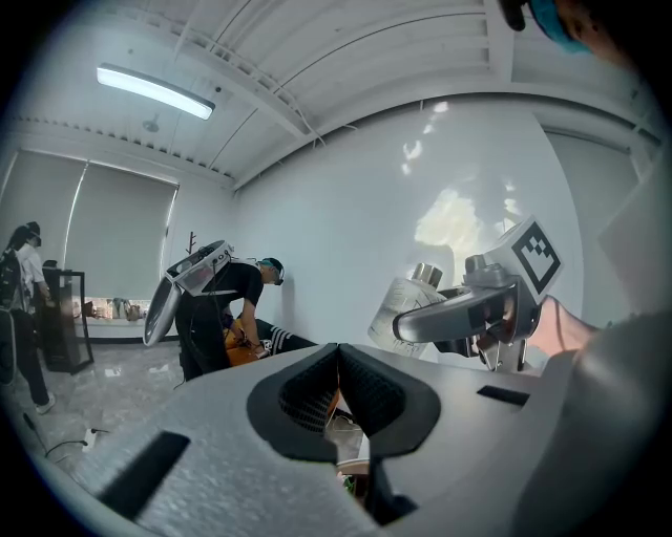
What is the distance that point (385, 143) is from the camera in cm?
111.9

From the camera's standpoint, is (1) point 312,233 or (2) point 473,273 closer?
(2) point 473,273

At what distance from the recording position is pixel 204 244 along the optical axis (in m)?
2.241

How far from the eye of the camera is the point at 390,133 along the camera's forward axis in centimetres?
110.1

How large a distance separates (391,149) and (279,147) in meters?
1.521

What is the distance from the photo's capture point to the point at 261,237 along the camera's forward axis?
6.465 feet

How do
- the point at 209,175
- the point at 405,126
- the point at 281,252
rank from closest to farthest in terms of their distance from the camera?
1. the point at 405,126
2. the point at 281,252
3. the point at 209,175

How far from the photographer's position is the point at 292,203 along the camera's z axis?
1.683 metres

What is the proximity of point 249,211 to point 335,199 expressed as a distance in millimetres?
1700

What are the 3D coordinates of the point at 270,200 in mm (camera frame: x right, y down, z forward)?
(-880, -878, 1967)

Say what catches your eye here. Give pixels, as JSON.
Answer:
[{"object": "container", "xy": [410, 301]}]

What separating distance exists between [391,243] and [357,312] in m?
0.548

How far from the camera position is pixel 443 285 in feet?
2.709

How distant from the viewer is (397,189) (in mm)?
1049

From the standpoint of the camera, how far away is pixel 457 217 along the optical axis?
2.676ft

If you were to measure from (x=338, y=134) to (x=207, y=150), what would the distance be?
1964 millimetres

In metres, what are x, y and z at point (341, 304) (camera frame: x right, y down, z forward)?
(0.050, 0.308, 1.213)

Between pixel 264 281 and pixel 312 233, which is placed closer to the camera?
pixel 264 281
